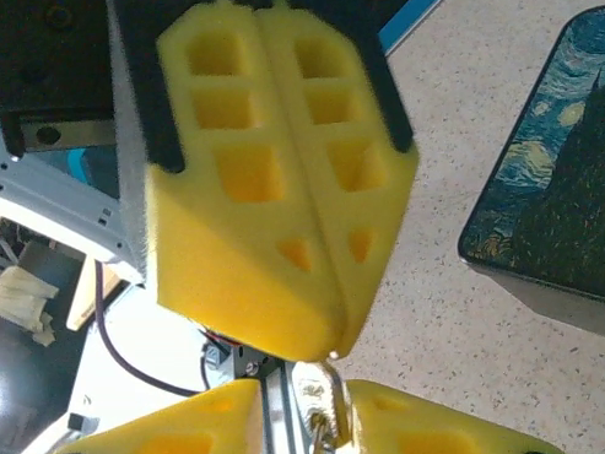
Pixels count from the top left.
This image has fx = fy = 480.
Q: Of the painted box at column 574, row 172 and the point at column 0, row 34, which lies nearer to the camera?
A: the point at column 0, row 34
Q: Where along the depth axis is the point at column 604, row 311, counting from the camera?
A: approx. 22.4 centimeters
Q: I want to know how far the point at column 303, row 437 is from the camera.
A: approx. 42.2 centimeters
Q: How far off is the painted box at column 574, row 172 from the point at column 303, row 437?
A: approx. 30.9 centimeters
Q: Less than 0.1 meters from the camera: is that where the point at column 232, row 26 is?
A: yes
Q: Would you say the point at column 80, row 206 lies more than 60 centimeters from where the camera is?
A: no
